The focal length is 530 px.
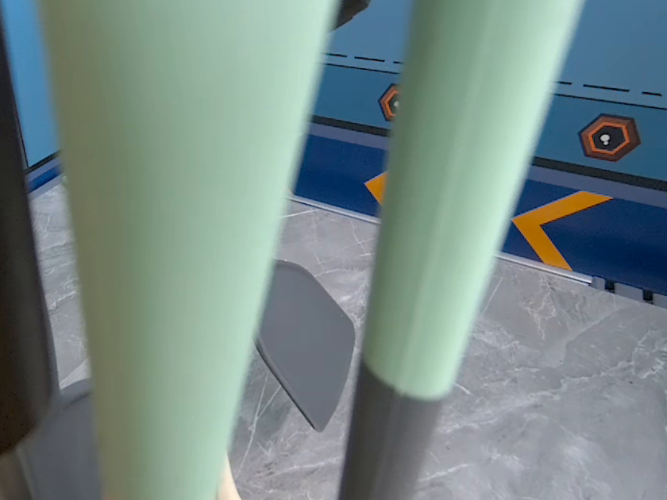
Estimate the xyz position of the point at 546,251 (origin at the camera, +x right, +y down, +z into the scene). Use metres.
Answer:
(0.221, 0.000, 0.704)

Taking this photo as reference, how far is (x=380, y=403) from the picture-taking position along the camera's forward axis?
74 millimetres

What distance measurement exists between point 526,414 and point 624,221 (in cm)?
28.1

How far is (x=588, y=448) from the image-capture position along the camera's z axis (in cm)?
46.0

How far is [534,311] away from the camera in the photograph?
57.7 centimetres

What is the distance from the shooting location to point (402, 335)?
0.068 m

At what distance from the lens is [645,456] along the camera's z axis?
46.4 cm

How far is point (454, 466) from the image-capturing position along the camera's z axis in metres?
0.425

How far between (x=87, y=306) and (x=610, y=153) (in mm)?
668

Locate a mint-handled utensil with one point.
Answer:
(186,178)

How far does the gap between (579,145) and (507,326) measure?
8.26 inches

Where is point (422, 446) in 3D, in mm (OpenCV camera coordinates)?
(10, 24, 78)

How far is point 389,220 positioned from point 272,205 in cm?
2.0

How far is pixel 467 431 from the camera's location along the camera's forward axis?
17.74 inches

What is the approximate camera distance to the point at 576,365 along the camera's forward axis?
52.8cm
